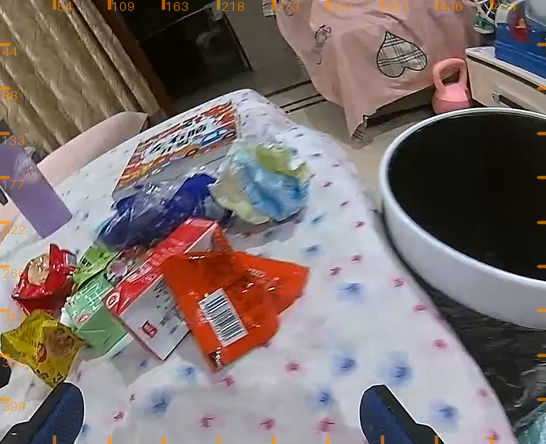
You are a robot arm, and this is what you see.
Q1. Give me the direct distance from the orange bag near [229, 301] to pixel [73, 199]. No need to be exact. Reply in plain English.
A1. It comes to 19 inches.

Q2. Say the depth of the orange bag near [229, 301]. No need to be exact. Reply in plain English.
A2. Its depth is about 7 inches.

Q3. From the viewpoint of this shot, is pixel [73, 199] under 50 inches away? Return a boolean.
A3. True

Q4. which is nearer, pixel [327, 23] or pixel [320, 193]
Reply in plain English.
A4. It's pixel [320, 193].

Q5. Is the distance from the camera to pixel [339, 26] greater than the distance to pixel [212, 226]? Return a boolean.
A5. True

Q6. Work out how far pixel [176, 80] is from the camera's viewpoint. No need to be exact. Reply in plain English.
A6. Maybe 132 inches.

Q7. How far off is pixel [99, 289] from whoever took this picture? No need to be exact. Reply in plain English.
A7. It's roughly 10 inches from the lens.

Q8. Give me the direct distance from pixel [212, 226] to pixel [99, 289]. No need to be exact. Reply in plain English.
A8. Best guess: 4 inches.

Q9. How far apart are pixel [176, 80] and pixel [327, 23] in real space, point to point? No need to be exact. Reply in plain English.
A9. Looks like 96 inches.

